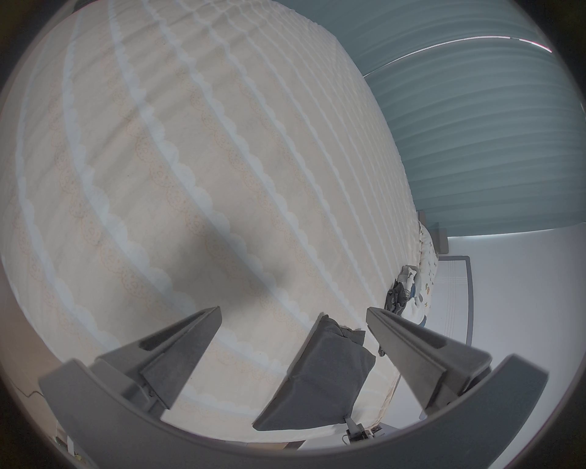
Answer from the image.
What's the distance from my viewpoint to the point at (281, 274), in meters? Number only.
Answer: 0.193
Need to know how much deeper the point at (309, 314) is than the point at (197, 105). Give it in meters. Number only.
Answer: 0.091
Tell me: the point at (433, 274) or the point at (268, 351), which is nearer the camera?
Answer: point at (268, 351)
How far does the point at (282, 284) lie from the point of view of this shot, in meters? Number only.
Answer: 0.193
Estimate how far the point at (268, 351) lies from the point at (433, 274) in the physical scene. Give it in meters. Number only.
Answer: 1.472
